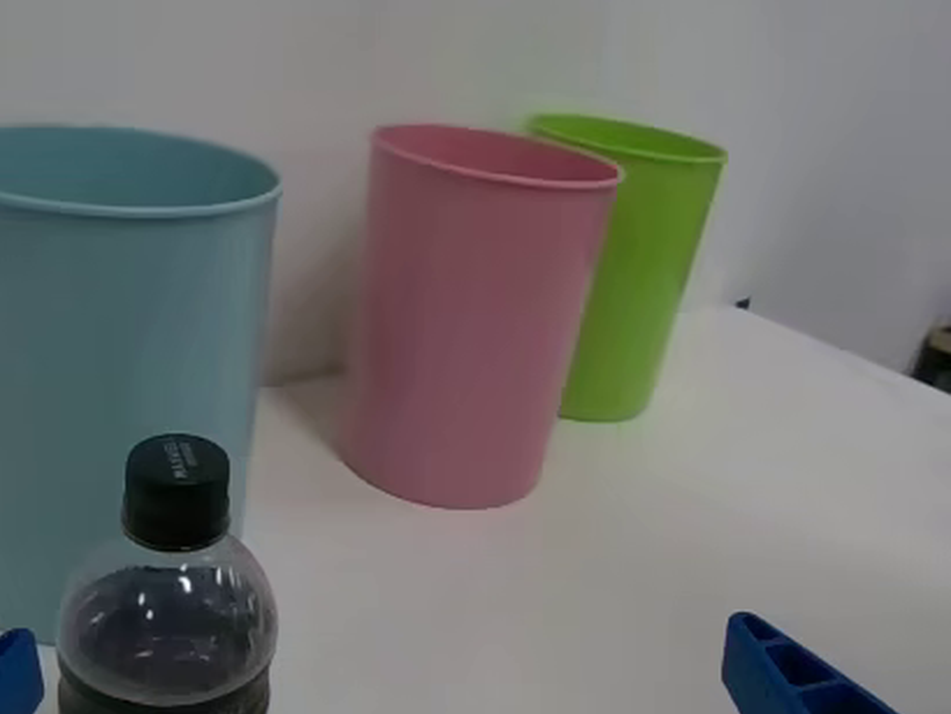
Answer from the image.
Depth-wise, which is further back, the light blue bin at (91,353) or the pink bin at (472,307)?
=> the pink bin
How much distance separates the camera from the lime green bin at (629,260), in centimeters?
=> 68.4 centimeters
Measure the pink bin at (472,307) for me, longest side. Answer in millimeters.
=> 268 millimeters
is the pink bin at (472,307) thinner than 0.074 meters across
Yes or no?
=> no
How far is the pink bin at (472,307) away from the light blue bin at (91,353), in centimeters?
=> 24.3 centimeters
